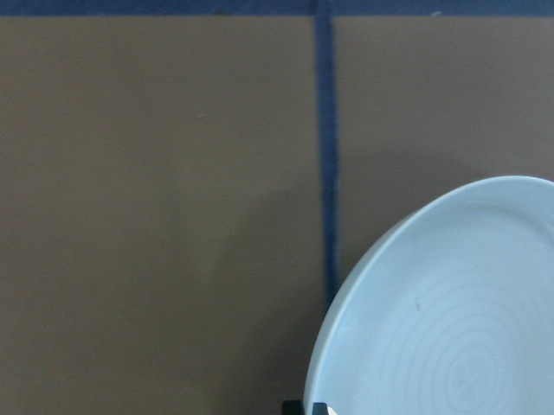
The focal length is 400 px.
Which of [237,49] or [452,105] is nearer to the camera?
[237,49]

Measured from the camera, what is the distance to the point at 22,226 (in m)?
0.17

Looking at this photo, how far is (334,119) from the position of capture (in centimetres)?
19.9

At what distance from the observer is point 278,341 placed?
0.20m

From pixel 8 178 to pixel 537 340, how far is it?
26.9 cm

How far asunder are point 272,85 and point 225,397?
0.493 ft

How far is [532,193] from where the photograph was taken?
19.7 cm

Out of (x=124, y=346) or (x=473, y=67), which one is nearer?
(x=124, y=346)

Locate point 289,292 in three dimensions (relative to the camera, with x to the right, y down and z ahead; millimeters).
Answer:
(6, 40, 196)

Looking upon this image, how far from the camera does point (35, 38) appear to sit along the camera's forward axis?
0.563 ft

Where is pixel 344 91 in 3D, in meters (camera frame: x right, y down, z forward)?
(0.034, -0.059, 0.200)

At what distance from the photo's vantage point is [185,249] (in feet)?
0.61

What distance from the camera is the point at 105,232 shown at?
0.586ft

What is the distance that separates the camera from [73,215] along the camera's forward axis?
6.93 inches

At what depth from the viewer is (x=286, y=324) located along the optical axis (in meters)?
0.20

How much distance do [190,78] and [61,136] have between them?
6.2cm

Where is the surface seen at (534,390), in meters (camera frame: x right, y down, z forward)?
(0.137, 0.097, 0.214)

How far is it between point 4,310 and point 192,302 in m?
0.08

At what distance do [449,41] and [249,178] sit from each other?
12.9cm

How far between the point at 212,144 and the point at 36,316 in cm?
10.7
